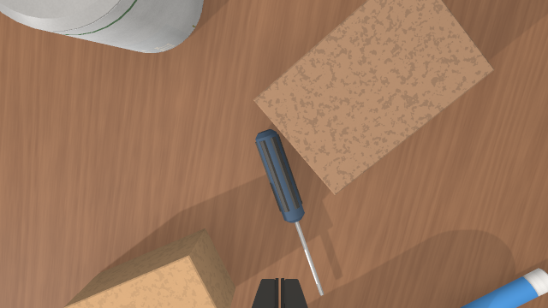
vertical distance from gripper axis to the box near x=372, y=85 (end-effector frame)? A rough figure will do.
Move 9 centimeters up.

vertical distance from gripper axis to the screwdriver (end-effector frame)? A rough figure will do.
Move 2 centimeters up.

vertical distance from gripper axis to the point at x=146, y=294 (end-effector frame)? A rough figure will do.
Move 4 centimeters down.

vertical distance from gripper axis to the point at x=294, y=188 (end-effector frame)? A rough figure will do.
Move 2 centimeters up.

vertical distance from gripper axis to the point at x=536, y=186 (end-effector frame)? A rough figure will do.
Move 2 centimeters up.

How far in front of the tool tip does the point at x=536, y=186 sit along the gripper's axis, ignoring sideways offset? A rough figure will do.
About 10 centimeters.

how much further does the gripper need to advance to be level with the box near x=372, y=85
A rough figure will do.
About 6 centimeters along the axis.

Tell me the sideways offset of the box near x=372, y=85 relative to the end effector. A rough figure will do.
Looks like 5 centimeters to the right.

